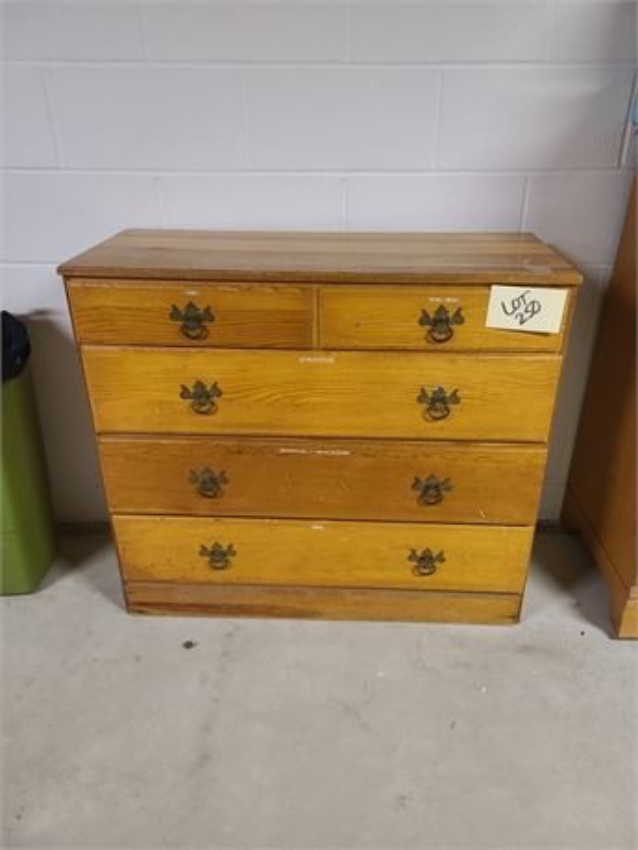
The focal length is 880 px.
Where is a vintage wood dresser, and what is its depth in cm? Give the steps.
Location: (319, 420)
Opposite edges: (85, 379), (544, 453)
Size in pixels = √((544 - 85)² + (453 - 379)²) = 465 px
Physical size ≈ 89.4 cm
Depth = focal length × physical size / size in pixels = 880 × 89.4 / 465 = 169.2 cm
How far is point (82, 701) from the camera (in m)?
1.72
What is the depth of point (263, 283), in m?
1.56
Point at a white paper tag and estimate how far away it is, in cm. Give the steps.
Location: (526, 309)
Opposite edges: (489, 309), (563, 309)
Size in pixels = 563 - 489 = 74 px
Physical size ≈ 13.1 cm
Depth = focal length × physical size / size in pixels = 880 × 13.1 / 74 = 155.8 cm
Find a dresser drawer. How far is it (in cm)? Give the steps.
Location: (320, 394)
Opposite edges: (91, 390), (550, 398)
Size in pixels = √((550 - 91)² + (398 - 390)²) = 459 px
Physical size ≈ 86.5 cm
Depth = focal length × physical size / size in pixels = 880 × 86.5 / 459 = 165.8 cm
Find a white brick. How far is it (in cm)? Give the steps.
Location: (148, 117)
Opposite edges: (56, 115), (243, 121)
Size in pixels = √((243 - 56)² + (121 - 115)²) = 187 px
Physical size ≈ 38.5 cm
Depth = focal length × physical size / size in pixels = 880 × 38.5 / 187 = 181.2 cm
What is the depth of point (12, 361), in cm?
184.8
